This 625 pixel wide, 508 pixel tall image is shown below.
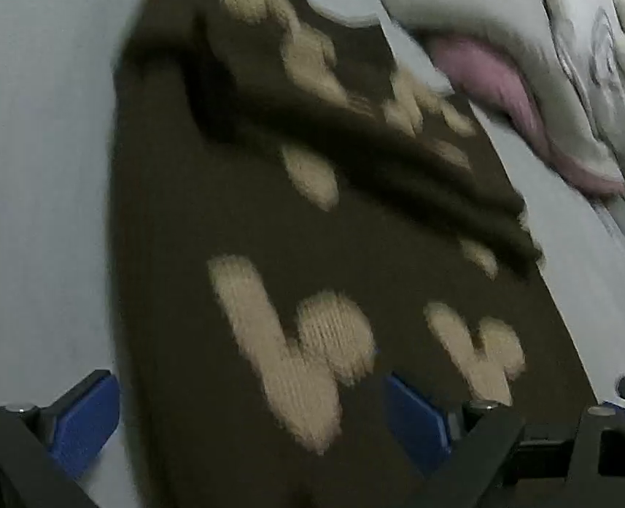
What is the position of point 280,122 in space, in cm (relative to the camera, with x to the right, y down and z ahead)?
(-1.7, -7.2, 29.5)

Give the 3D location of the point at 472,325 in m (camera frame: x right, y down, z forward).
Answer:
(0.103, 0.046, 0.336)

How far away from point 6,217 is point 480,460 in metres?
0.178

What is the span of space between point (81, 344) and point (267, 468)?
0.255 ft

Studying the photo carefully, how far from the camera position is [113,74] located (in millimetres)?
270

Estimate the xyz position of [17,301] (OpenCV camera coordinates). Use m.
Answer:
(-0.100, 0.017, 0.165)

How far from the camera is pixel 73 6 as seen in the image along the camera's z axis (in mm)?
283

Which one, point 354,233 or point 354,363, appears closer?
point 354,363

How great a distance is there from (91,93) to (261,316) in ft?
0.468

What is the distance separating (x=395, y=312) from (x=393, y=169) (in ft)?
0.349

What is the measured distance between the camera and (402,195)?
35.6cm

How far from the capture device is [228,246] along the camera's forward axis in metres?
0.231

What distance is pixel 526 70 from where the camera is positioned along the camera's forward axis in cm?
75.2

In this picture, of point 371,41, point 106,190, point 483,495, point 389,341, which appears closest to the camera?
point 483,495

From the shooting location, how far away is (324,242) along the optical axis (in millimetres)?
282

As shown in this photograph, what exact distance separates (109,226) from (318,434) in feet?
0.389

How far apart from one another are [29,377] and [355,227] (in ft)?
0.659

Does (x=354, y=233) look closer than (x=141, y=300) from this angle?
No

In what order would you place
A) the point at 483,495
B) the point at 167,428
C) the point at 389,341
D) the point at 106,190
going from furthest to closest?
the point at 389,341 → the point at 106,190 → the point at 167,428 → the point at 483,495

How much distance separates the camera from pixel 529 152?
81.7 centimetres

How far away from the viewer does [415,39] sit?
79.5cm

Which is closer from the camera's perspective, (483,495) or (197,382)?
(483,495)

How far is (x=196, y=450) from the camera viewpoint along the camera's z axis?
170 millimetres
